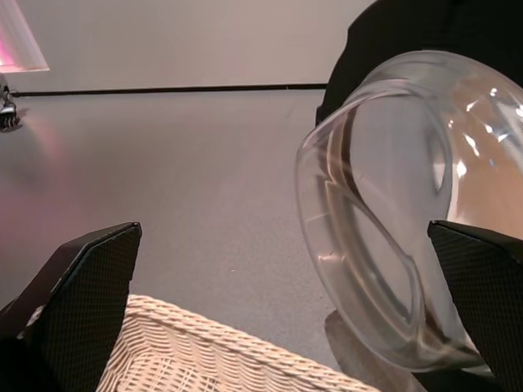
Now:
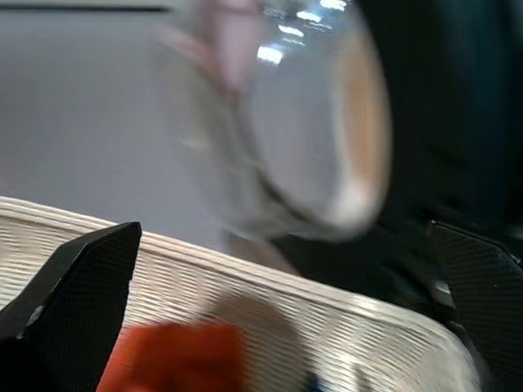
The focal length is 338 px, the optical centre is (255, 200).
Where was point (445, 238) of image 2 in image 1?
on the gripper
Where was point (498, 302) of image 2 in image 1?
on the gripper
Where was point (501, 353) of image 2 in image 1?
on the gripper
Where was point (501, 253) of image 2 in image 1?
on the gripper
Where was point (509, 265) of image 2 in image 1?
on the gripper
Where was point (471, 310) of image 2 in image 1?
on the gripper
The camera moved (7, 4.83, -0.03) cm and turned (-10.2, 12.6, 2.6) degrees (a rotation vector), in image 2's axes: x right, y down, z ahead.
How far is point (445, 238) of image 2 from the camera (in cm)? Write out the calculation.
In image 1: it moves with the camera, so can't triangulate
Depth ≈ 9.7 cm
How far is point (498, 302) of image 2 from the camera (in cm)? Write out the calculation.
In image 1: it moves with the camera, so can't triangulate
Depth ≈ 7.7 cm
